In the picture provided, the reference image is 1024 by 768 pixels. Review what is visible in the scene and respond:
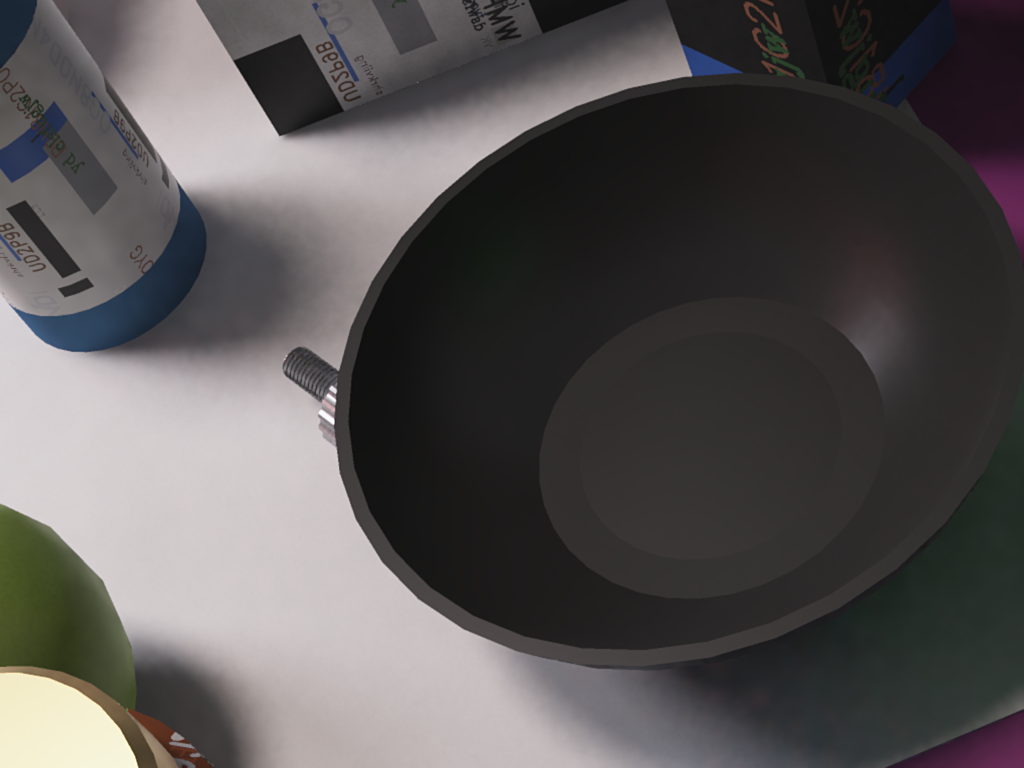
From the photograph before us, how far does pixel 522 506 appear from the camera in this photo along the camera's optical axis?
406 millimetres

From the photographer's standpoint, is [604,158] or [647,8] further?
[647,8]

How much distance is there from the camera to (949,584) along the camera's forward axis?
0.375m

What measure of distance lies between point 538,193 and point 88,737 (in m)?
0.182

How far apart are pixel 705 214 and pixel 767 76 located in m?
0.033

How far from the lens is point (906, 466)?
1.250 feet

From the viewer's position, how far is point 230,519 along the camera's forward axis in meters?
0.436

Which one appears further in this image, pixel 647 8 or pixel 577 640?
pixel 647 8

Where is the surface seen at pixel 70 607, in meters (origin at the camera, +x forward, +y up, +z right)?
(0.371, -0.041, -0.081)

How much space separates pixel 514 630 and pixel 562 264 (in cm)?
9.6

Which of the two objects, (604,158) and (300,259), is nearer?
(604,158)

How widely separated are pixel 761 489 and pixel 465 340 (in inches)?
2.73

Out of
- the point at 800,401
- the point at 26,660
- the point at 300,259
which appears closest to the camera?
the point at 26,660

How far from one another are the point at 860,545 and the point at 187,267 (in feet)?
0.599

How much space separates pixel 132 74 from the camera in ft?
1.733

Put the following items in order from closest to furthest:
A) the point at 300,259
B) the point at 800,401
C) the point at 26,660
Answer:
the point at 26,660, the point at 800,401, the point at 300,259

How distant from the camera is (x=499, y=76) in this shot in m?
0.486

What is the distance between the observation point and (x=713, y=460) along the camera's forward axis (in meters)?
0.401

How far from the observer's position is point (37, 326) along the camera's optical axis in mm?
474

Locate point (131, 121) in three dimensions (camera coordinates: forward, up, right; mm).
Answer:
(457, 59, -86)

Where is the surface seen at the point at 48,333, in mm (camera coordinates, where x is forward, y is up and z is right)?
(475, 12, -109)

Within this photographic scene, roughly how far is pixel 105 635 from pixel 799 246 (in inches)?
6.24

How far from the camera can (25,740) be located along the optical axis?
0.278m
